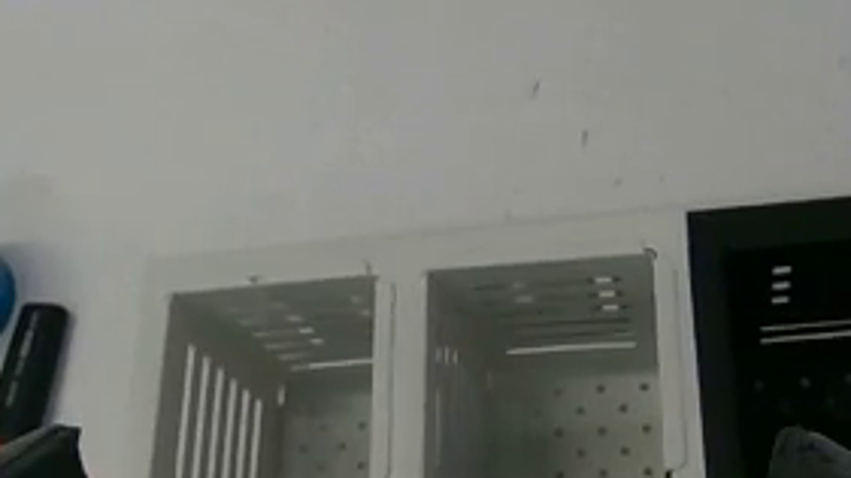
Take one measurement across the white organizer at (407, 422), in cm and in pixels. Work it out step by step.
Real size ≈ 18.4 cm
Edges: (129, 445), (698, 407)
Size in the image = √((698 - 129)² + (445 - 407)²) = 570 px
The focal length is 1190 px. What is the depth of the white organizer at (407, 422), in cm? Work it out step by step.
Distance = focal length · real size / size in the image = 1190 · 18.4 / 570 = 38.4 cm
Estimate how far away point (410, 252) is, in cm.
39.7
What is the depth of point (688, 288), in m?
0.371
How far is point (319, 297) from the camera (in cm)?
40.9
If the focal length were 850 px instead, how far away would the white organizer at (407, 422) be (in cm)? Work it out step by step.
Distance = focal length · real size / size in the image = 850 · 18.4 / 570 = 27.4 cm
